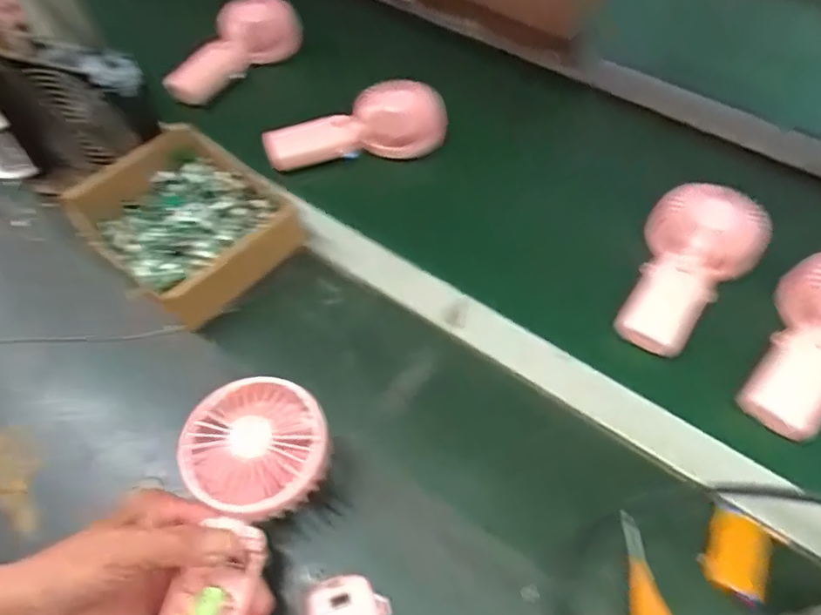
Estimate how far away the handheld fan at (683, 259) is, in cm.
50.7
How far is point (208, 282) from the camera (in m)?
0.497
